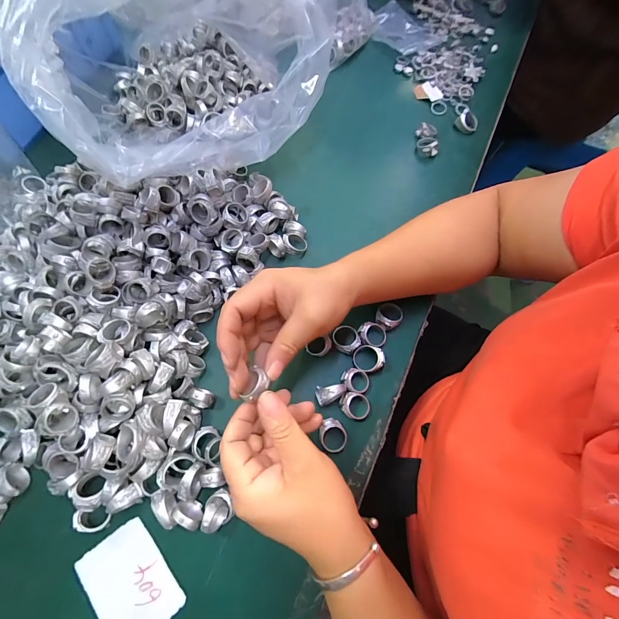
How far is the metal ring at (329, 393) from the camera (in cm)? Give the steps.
Opposite edges: (315, 395), (347, 390)
Real size ≈ 3.0 cm
Apparent size = sqrt((347 - 315)^2 + (395 - 390)^2) = 32 px
Focal length ≈ 330 px
Depth = focal length * real size / apparent size = 330 * 3.0 / 32 = 30.9 cm
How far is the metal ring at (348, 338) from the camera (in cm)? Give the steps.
Opposite edges: (336, 328), (356, 349)
Real size ≈ 2.9 cm
Apparent size = sqrt((356 - 336)^2 + (349 - 328)^2) = 29 px
Depth = focal length * real size / apparent size = 330 * 2.9 / 29 = 33.0 cm
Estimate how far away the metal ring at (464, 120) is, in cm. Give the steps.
Opposite edges: (458, 115), (475, 131)
Real size ≈ 3.2 cm
Apparent size = sqrt((475 - 458)^2 + (131 - 115)^2) = 23 px
Depth = focal length * real size / apparent size = 330 * 3.2 / 23 = 45.9 cm
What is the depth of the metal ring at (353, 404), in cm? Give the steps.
Opposite edges: (340, 406), (370, 406)
Real size ≈ 2.8 cm
Apparent size = 370 - 340 = 30 px
Depth = focal length * real size / apparent size = 330 * 2.8 / 30 = 30.8 cm
